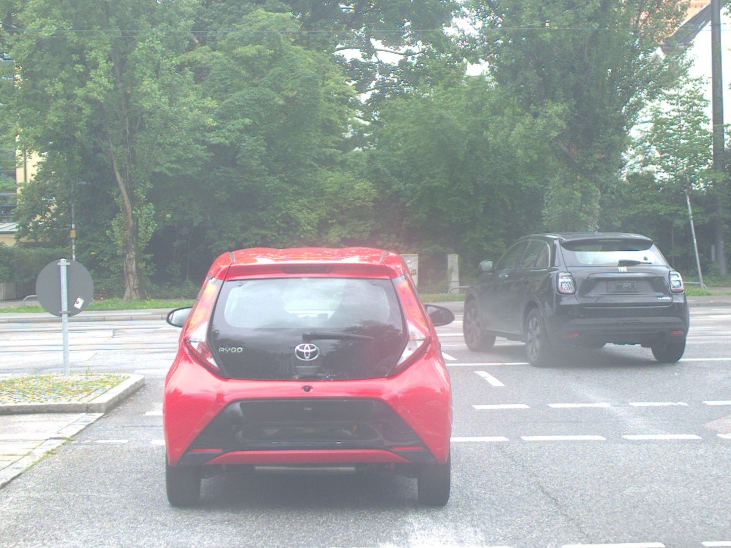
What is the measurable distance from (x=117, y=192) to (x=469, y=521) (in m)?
41.0

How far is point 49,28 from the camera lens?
132 ft

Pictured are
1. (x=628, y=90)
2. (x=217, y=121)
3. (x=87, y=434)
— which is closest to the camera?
(x=87, y=434)

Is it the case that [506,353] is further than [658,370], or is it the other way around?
[506,353]

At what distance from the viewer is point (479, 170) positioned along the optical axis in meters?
49.9

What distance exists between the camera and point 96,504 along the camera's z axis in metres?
9.91

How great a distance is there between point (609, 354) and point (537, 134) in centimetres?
2038

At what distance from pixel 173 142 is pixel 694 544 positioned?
136ft

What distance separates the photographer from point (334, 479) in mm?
9416

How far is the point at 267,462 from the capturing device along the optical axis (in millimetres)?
9068

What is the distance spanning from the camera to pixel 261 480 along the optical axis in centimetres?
952

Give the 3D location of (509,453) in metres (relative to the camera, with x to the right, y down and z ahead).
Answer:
(1.03, 1.27, 12.35)

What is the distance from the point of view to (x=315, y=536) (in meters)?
9.07

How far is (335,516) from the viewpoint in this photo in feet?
31.3

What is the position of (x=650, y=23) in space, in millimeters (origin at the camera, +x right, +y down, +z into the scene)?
(7057, -6185, 42939)

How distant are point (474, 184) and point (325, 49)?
14.6 m

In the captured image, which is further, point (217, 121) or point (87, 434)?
point (217, 121)

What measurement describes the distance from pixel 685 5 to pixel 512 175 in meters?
8.99

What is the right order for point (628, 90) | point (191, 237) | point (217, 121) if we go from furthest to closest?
point (191, 237)
point (217, 121)
point (628, 90)

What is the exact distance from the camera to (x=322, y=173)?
49.6 m

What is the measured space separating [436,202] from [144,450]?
124 feet

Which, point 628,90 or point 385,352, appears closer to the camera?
point 385,352

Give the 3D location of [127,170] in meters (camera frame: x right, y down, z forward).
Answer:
(-6.72, -2.92, 48.97)
